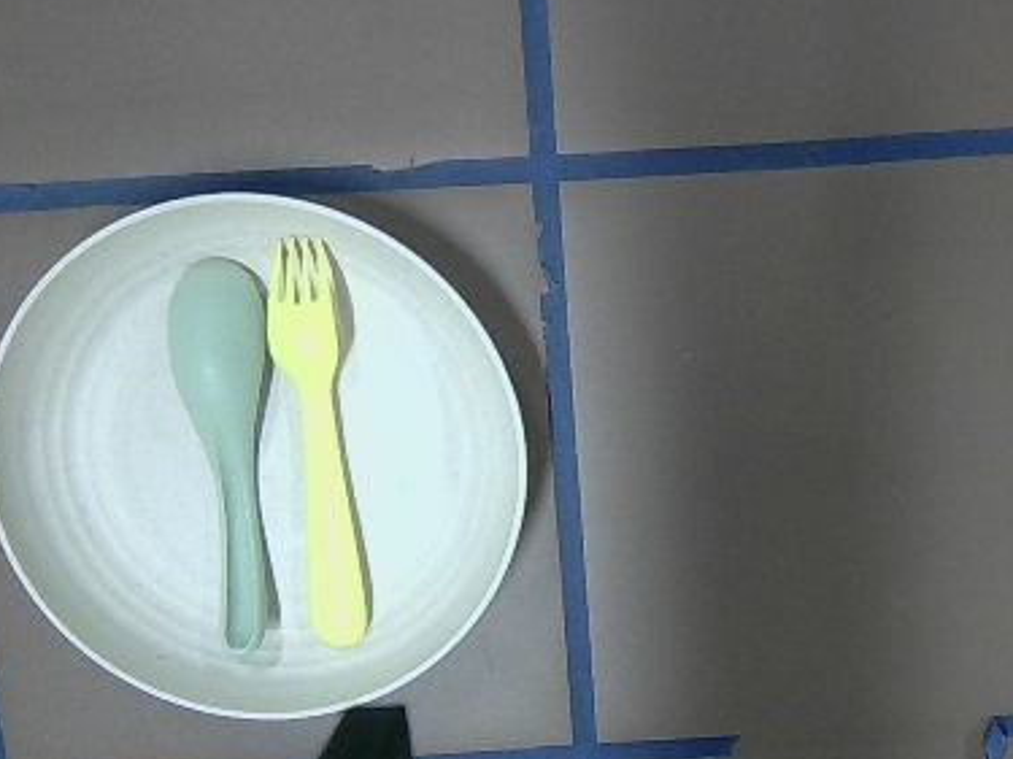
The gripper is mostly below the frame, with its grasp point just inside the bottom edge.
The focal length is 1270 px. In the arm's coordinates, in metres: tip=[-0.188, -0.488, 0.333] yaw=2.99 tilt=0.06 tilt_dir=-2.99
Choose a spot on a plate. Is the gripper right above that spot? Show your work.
Plate: pixel (436, 457)
Going straight down, the gripper lands at: (698, 368)
Gap right in the image ~ -0.101 m
Gap up in the image ~ -0.033 m
Image right, in the arm's axes = (cos(yaw), sin(yaw)) = (cos(2.99), sin(2.99)) = (-0.989, 0.151)
Image up, in the arm's axes = (-sin(yaw), cos(yaw)) = (-0.151, -0.989)
Move = gap right * image right + gap up * image up = -0.101 * (-0.989, 0.151) + (-0.033) * (-0.151, -0.989) = (0.105, 0.017) m
New position = tip + move = (-0.188, -0.488) + (0.105, 0.017) = (-0.083, -0.471) m
Length of the move = sqrt(0.105**2 + 0.017**2) = 0.106 m
Lined up (within 0.02 m)? 0.106 >= 0.02, so no
